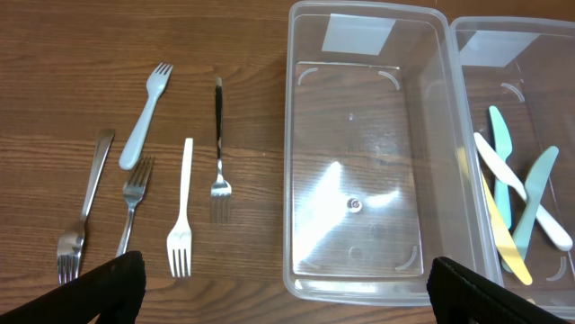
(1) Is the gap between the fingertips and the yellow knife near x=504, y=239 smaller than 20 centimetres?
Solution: No
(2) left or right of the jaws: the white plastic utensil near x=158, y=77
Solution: left
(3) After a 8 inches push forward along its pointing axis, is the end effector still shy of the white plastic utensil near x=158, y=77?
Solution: Yes
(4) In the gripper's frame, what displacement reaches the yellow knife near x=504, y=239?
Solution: 25.9 centimetres right, then 16.3 centimetres down, then 20.1 centimetres forward
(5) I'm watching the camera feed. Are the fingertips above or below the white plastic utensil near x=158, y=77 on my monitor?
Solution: Below
